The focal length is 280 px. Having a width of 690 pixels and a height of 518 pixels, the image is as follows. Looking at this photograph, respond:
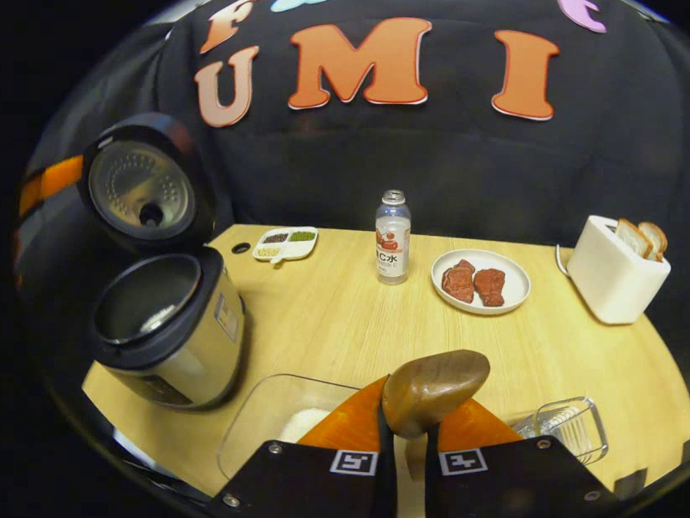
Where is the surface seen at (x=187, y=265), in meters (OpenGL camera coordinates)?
(-0.233, -0.010, -0.344)

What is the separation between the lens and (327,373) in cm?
35.6

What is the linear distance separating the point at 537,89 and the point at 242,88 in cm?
80.0

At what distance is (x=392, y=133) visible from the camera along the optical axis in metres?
0.594

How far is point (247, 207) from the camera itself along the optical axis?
2.894ft

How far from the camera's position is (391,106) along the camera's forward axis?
0.550m

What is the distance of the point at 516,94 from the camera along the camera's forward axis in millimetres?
421

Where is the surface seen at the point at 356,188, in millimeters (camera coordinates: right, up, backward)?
(27, 220, -720)

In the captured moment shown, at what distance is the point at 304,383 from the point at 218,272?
208 mm

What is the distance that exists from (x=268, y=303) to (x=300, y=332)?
12.2cm

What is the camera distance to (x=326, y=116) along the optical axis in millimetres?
612

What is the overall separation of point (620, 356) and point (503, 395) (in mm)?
249

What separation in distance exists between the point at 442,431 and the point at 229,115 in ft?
3.051

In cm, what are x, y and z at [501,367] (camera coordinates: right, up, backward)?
(21.6, -18.1, -30.7)

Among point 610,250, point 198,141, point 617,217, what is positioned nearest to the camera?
point 610,250

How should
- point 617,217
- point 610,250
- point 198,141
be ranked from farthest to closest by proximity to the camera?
1. point 198,141
2. point 617,217
3. point 610,250

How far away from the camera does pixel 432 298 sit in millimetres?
475

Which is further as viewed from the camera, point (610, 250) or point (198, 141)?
point (198, 141)

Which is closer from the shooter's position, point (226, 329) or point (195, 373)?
point (195, 373)

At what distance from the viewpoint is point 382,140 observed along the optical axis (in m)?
0.613

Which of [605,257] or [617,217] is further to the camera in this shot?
[617,217]

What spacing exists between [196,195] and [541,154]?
2.382 feet

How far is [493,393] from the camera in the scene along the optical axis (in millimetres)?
272
